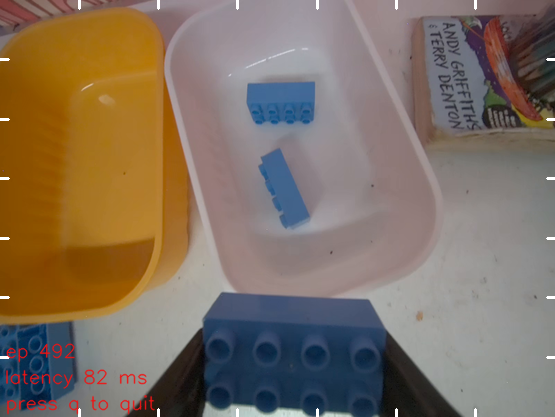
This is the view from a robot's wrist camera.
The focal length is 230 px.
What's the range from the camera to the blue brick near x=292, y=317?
7.6 cm
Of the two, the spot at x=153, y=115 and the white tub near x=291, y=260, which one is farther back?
The spot at x=153, y=115
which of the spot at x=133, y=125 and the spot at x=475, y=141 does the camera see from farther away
The spot at x=133, y=125
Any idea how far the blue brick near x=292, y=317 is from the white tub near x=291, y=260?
14.3 cm
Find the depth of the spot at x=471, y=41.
21.3 cm
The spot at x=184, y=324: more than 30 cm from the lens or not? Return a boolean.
False
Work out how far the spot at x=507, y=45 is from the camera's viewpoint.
20.8 cm
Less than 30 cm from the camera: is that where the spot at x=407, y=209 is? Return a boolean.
True
